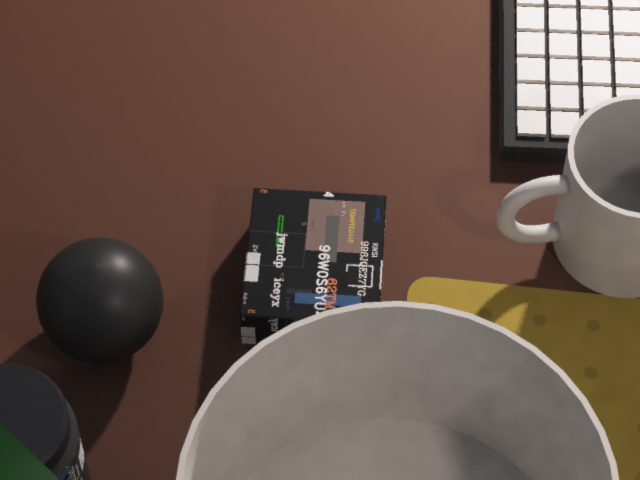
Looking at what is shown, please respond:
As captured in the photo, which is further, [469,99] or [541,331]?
[469,99]

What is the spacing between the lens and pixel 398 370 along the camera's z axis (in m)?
0.937

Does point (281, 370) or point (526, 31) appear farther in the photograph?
point (526, 31)

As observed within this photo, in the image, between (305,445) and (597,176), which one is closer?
(305,445)

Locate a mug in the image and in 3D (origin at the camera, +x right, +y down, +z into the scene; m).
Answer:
[580, 215], at (0.137, -0.013, 0.982)

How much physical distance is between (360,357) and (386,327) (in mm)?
30

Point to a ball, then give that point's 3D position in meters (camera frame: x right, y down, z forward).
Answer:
(99, 300), at (-0.112, 0.031, 0.951)

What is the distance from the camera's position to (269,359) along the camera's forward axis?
0.889 metres

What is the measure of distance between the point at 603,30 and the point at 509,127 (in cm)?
9.0

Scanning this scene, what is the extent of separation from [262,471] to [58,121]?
0.842ft

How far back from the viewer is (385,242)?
1.043m

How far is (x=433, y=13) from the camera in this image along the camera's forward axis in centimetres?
113.0

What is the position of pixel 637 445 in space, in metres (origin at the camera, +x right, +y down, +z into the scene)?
(0.166, 0.107, 0.975)

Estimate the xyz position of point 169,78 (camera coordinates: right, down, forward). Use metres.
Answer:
(-0.089, -0.095, 1.104)

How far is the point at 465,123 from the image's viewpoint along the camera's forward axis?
3.563 feet

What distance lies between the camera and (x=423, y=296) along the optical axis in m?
1.023

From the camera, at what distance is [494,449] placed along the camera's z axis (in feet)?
3.180

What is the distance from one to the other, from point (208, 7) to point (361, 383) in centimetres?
29.6

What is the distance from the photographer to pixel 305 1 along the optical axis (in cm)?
113.5
